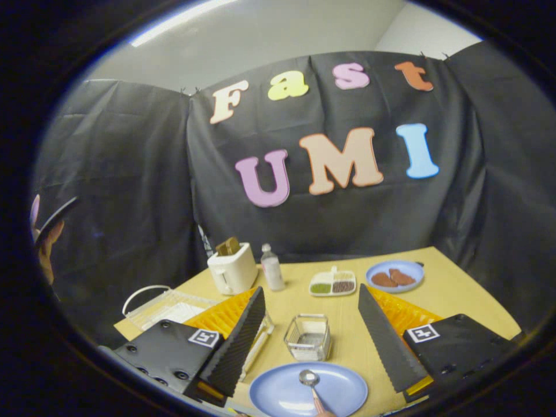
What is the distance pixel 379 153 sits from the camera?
71.0cm

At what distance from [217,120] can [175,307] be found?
3.713 ft

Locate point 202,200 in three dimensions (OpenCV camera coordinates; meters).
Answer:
(-0.456, -0.060, 1.075)

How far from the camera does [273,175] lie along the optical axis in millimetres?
907

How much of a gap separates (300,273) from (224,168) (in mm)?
729

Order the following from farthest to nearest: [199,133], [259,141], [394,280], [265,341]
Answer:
[199,133] > [259,141] > [394,280] > [265,341]

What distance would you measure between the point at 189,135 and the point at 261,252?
0.956 m

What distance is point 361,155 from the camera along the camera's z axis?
74.1 cm

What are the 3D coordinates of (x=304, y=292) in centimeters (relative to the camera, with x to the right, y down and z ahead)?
(7.8, 31.8, 57.0)

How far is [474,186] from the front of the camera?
0.511 metres

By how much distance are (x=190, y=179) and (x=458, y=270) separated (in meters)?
1.410

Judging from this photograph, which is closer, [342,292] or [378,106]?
[342,292]

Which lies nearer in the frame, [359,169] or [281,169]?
[359,169]

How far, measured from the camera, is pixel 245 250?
687mm

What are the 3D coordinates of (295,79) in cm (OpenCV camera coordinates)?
(5.1, -82.7, 81.5)

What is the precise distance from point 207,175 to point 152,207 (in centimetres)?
38.8

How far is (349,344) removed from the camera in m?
0.298

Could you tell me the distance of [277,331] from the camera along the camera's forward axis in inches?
15.99

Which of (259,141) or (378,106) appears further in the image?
(259,141)

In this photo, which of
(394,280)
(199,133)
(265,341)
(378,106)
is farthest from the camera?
(199,133)

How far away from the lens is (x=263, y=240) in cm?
98.0

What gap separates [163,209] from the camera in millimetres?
916

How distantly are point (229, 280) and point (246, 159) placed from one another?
671mm
